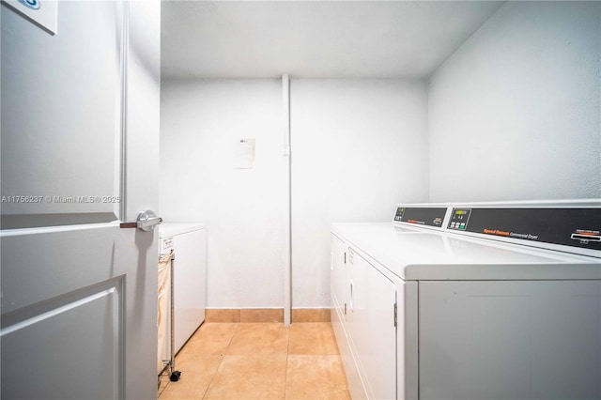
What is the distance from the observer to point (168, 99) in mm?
2018

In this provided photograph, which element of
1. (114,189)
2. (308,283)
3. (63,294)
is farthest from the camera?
(308,283)

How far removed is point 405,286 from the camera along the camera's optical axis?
59cm

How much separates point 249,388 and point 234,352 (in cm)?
35

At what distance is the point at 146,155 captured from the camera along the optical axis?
68 centimetres

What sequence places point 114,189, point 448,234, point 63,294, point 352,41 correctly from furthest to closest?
point 352,41, point 448,234, point 114,189, point 63,294

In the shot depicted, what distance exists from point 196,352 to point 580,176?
7.73ft

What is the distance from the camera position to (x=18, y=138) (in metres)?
0.40

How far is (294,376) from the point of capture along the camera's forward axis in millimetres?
1338

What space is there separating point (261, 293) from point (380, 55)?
7.22 ft

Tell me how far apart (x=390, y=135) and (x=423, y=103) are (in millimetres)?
420

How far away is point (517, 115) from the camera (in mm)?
1231

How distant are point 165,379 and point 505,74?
8.80ft

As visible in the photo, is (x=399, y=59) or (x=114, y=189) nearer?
(x=114, y=189)

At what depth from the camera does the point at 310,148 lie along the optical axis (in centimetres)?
203

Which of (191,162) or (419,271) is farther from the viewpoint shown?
(191,162)

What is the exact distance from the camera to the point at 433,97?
1980mm

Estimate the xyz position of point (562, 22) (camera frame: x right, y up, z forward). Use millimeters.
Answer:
(1216, 824, 1035)

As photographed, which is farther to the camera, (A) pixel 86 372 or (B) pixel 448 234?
(B) pixel 448 234

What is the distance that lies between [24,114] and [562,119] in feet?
6.04

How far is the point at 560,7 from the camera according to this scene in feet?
3.42

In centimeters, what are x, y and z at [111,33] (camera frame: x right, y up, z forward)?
(-48, 43, 57)

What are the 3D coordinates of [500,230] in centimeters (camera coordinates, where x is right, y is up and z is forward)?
(84, -13, 94)
